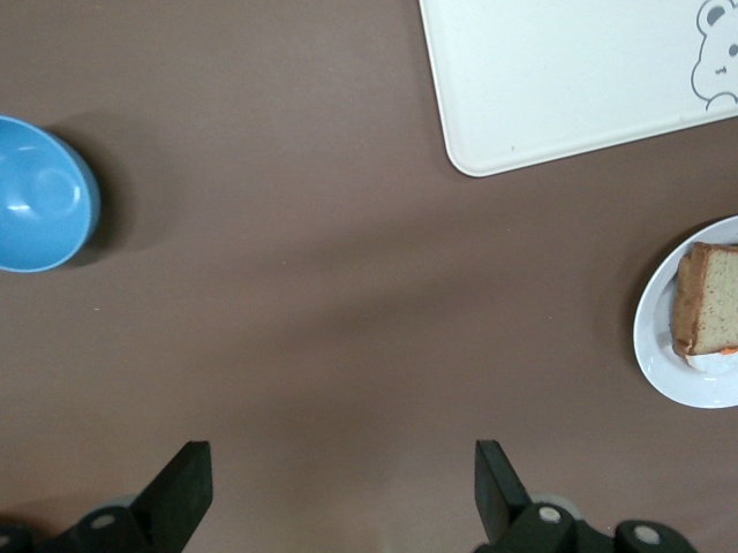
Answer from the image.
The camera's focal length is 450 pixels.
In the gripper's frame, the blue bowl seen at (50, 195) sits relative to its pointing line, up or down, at 122 mm up.
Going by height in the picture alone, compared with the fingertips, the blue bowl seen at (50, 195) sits higher.
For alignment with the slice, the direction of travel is right.
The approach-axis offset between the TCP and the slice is 273 mm.
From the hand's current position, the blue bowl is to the left.
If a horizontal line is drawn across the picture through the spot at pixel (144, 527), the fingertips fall above it.
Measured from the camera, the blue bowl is 425 mm away.
